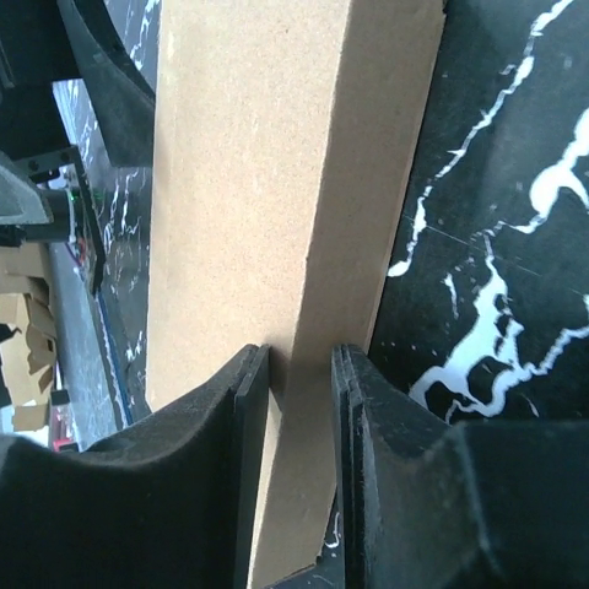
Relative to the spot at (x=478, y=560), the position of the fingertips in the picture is higher.
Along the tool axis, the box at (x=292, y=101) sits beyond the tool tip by 3.7cm.
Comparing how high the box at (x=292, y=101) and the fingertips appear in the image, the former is higher.
